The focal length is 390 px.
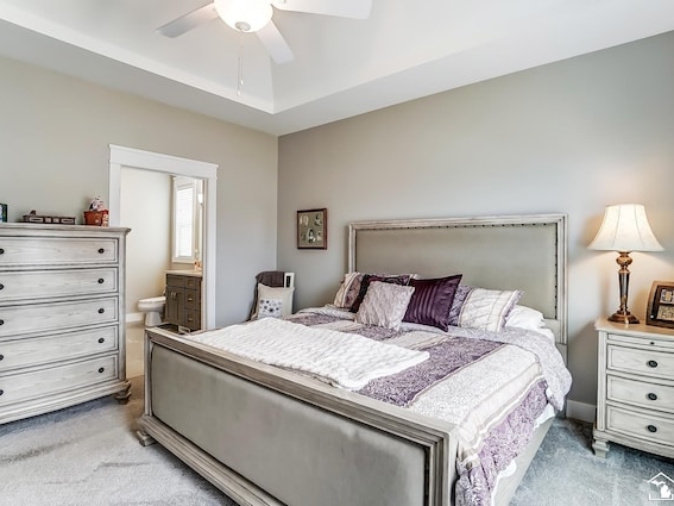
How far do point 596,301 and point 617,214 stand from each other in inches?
26.9

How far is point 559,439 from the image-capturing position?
2587 millimetres

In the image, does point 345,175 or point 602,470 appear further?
point 345,175

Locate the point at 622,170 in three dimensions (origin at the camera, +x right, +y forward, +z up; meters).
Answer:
(2.00, 2.73, 0.57)

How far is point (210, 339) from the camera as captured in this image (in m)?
2.36

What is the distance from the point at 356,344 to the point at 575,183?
210 centimetres

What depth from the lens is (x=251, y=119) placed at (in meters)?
4.38

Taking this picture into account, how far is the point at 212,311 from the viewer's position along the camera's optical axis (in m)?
4.38

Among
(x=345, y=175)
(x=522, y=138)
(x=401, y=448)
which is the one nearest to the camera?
(x=401, y=448)

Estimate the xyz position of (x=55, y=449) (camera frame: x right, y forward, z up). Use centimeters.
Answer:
(-175, 243, -122)

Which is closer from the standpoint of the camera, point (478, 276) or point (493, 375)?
point (493, 375)

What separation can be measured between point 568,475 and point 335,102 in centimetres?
342

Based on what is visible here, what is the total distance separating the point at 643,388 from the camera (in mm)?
2290

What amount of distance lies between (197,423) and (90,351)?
1451mm

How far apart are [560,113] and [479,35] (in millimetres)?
882

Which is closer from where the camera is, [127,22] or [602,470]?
[602,470]

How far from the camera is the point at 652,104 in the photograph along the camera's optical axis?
103 inches

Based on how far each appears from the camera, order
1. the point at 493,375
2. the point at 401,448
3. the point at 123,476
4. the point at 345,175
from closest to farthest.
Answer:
the point at 401,448 → the point at 493,375 → the point at 123,476 → the point at 345,175

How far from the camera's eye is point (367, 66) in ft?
10.8

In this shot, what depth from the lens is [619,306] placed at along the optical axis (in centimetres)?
269

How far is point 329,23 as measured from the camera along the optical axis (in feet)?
10.3

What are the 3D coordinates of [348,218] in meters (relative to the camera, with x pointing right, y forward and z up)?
(0.13, 4.33, 0.38)

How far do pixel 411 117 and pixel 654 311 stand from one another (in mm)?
2495
